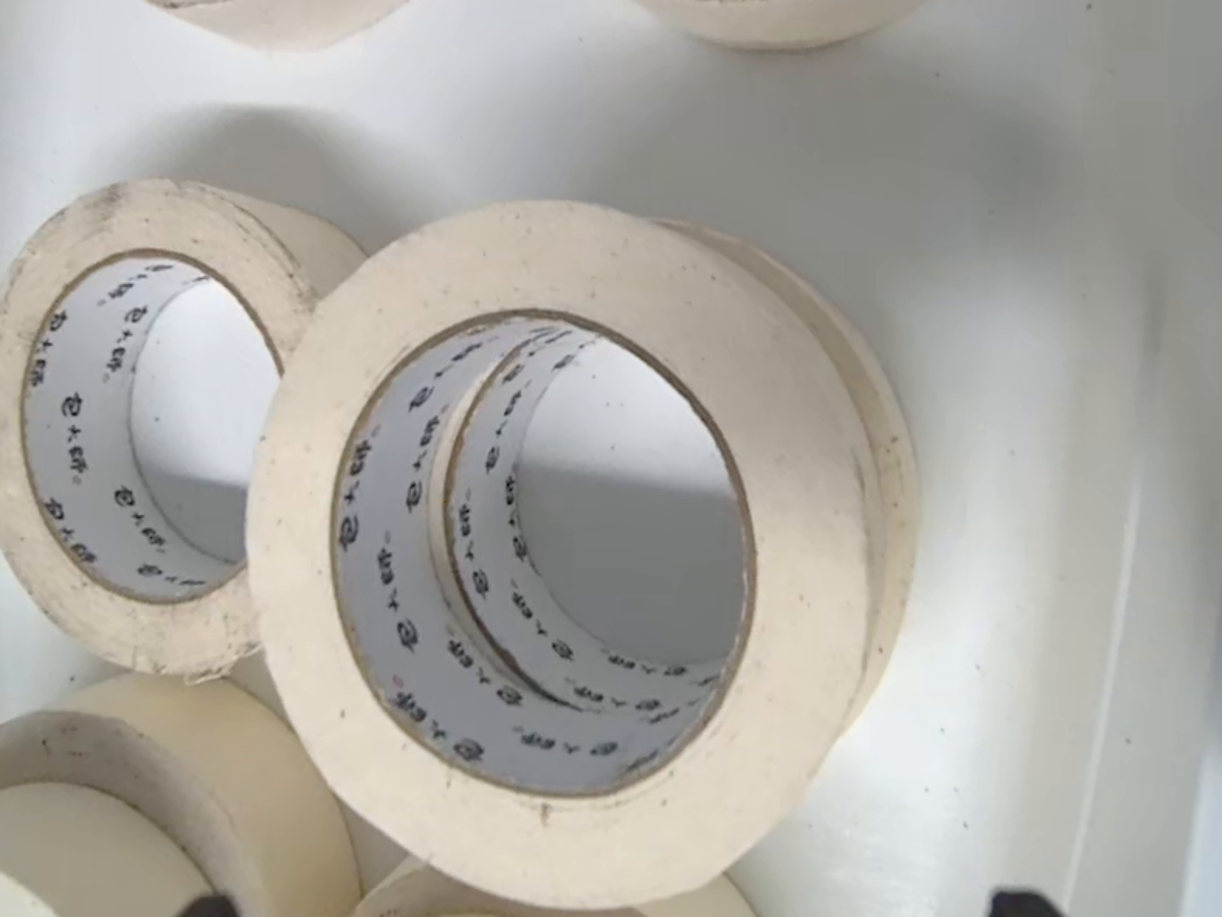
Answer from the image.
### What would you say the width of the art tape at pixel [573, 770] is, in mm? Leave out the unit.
120

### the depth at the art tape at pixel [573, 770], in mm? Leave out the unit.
191

